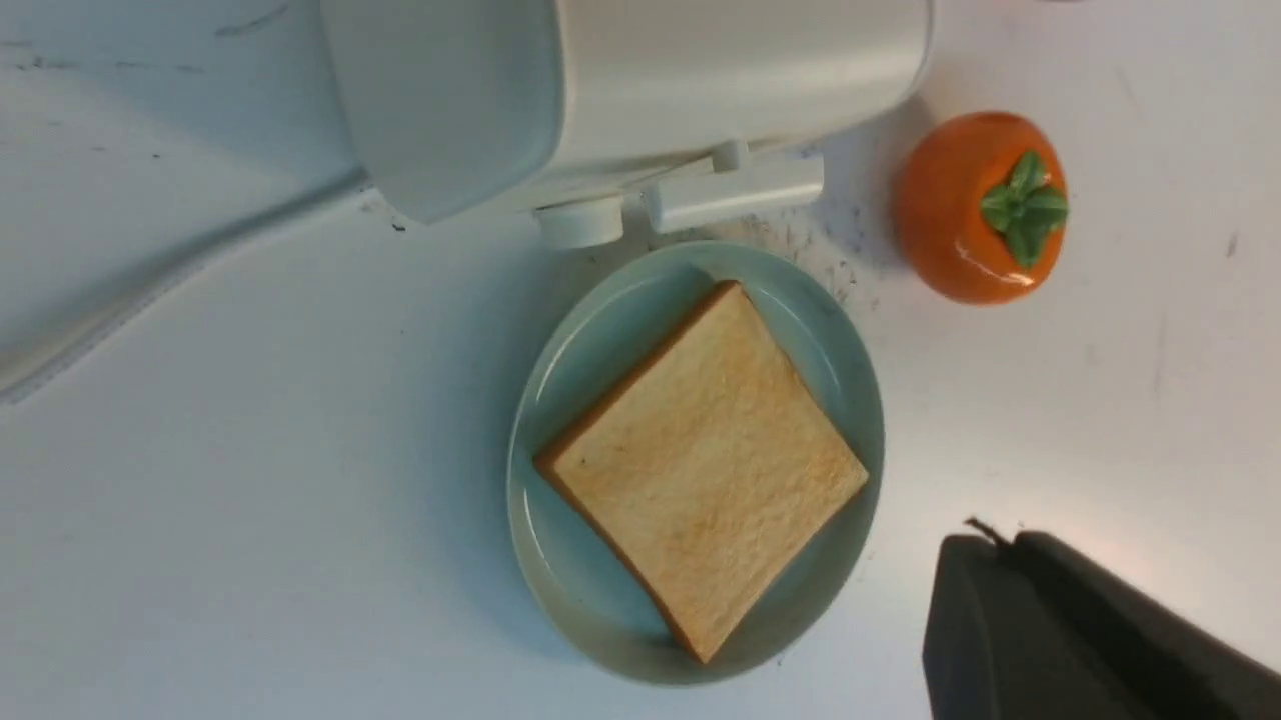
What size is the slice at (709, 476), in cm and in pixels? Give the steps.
Actual size ≈ 11.0 cm
Edge pixels: (621, 559), (805, 387)
Apparent size = √((805 − 621)² + (559 − 387)²) = 252 px
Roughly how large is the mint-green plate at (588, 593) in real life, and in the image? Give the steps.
Actual size ≈ 19.0 cm
Edge pixels: (651, 682), (738, 246)
Apparent size = √((738 − 651)² + (682 − 246)²) = 445 px
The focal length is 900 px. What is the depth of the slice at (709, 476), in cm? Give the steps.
Distance from the camera = focal length × actual size / apparent size = 900 × 11.0 / 252 = 39.3 cm
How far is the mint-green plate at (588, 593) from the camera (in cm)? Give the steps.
Distance from the camera = focal length × actual size / apparent size = 900 × 19.0 / 445 = 38.4 cm
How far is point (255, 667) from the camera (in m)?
0.323
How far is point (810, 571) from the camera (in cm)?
42.9
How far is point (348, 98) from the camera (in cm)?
29.2
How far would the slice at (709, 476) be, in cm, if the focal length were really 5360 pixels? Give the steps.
Distance from the camera = focal length × actual size / apparent size = 5360 × 11.0 / 252 = 234.0 cm
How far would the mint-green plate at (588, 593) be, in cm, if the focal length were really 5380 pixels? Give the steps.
Distance from the camera = focal length × actual size / apparent size = 5380 × 19.0 / 445 = 229.7 cm
